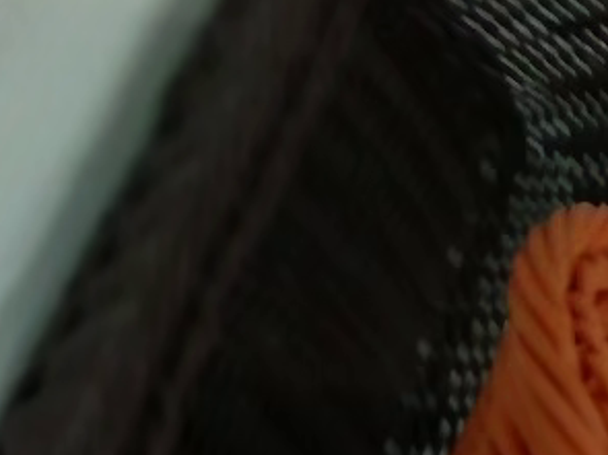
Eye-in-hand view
direct distance point [75, 15]–point [170, 66] (mm) = 36
camera range to point [170, 66] (mm) = 380
depth reading for point [161, 60] (mm) = 377
point [19, 171] z distance from camera (mm) = 336
3D distance between point [126, 157] and point [161, 60] (mm) = 33
point [75, 15] distance from lens (mm) = 353
point [128, 9] z-depth (mm) = 368
point [128, 9] to point [21, 73] dist (mm) = 44
